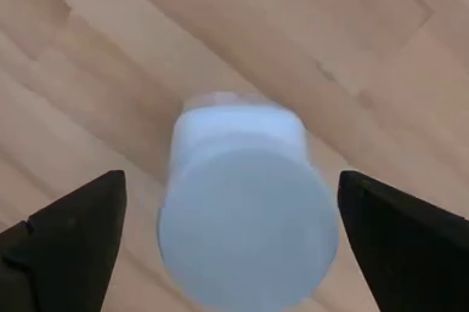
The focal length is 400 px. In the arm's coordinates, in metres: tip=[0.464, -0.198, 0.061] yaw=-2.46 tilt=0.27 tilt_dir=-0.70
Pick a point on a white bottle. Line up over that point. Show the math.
White bottle: at (242, 202)
Spot straight below the gripper: (238, 184)
Gap right in the image ~ 0.000 m
Gap up in the image ~ 0.001 m
Image right, in the arm's axes = (cos(yaw), sin(yaw)) = (cos(-2.46), sin(-2.46)) = (-0.777, -0.630)
Image up, in the arm's axes = (-sin(yaw), cos(yaw)) = (0.630, -0.777)
Move = gap right * image right + gap up * image up = 0.000 * (-0.777, -0.630) + 0.001 * (0.630, -0.777) = (0.001, -0.001) m
New position = tip + move = (0.464, -0.198) + (0.001, -0.001) = (0.465, -0.199) m
Length of the move = sqrt(0.001**2 + (-0.001)**2) = 0.001 m
Lined up before moving (within 0.02 m)? 0.001 < 0.02, so yes
